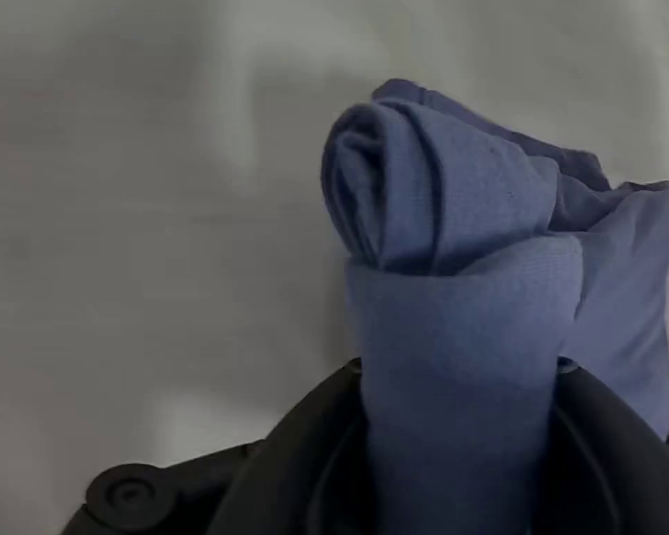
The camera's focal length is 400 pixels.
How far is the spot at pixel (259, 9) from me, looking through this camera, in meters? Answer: 0.106 m.
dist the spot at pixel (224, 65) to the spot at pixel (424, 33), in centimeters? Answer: 7.7 cm.
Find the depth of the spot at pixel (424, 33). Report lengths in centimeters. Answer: 12.9 cm.
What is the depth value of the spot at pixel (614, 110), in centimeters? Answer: 18.7 cm.
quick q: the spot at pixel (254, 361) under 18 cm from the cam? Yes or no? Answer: Yes.
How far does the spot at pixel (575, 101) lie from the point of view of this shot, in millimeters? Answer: 169 mm.
